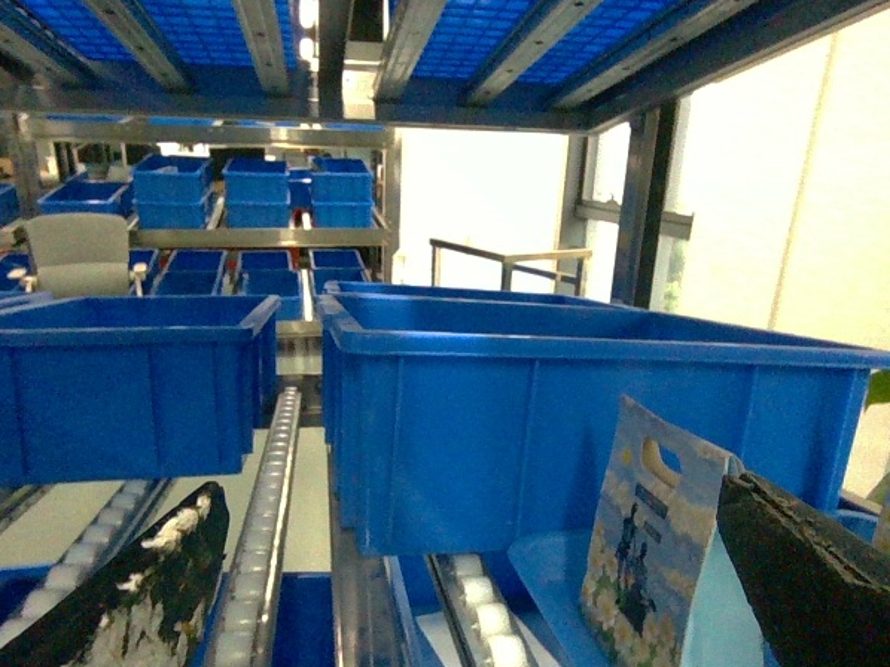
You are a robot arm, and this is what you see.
(1) What vertical jog, in the end effector's frame, puts the fingertips in line with the flower gift bag at [645, 547] (inches)? Return JSON. Positive means down.
Solution: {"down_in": 7.4}
(2) Lateral offset direction of the flower gift bag at [645, 547] relative to the TCP: left or right? Return JSON.
Solution: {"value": "right"}
(3) What is the depth gap between the gripper fingertips and the flower gift bag at [645, 547], along the approach direction only (inches)? Return JSON.
Solution: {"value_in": 6.3}
